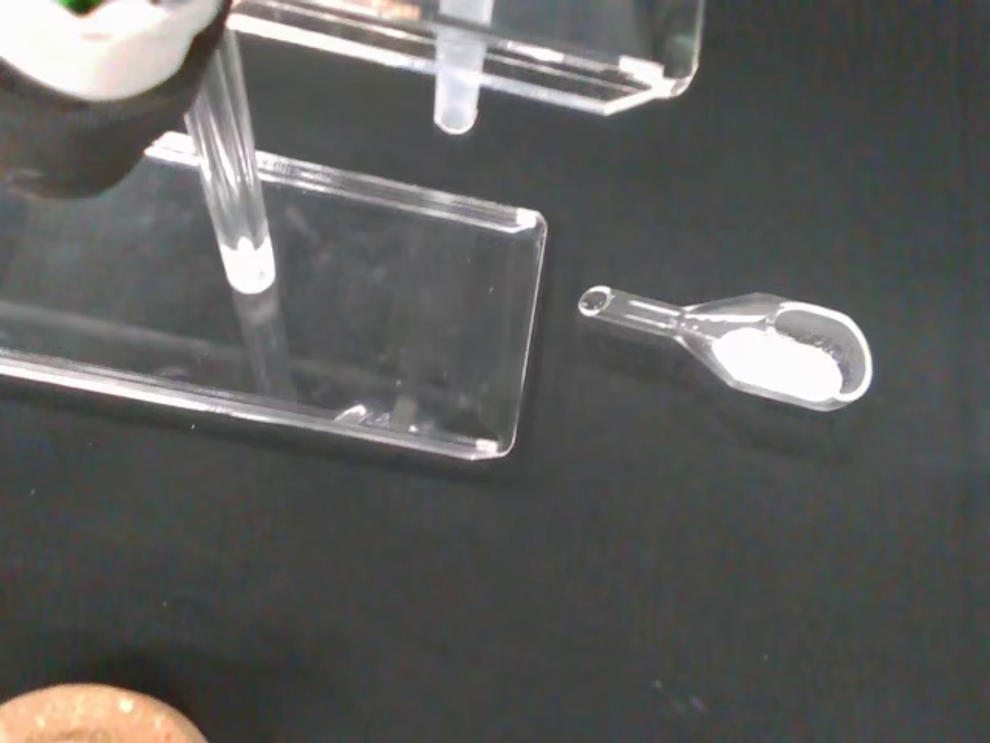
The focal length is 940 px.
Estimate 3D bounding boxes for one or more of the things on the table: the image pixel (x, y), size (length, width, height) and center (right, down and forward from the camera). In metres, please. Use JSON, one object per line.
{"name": "clear glass weighing scoop", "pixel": [778, 349], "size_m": [0.103, 0.032, 0.021], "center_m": [0.083, -0.012, 0.340]}

